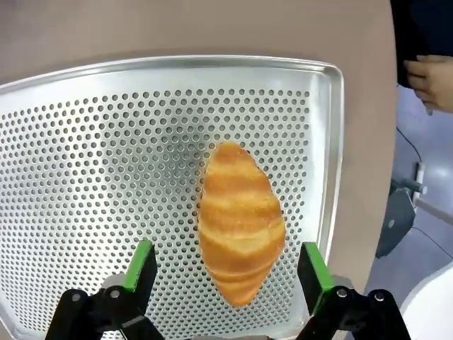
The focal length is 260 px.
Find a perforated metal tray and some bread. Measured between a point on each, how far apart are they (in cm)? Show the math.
Perforated metal tray: at (107, 144), depth: about 18.3 cm
Bread: at (241, 222), depth: about 17.1 cm
Offset across the image: about 11.6 cm
Depth offset = 18.3 - 17.1 = 1.2 cm
Straight-line distance = sqrt(offset across the image^2 + depth offset^2) = sqrt(11.6^2 + 1.2^2) = 11.7 cm
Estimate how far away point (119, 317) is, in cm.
7.8
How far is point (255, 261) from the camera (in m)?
0.176
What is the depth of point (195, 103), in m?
0.189
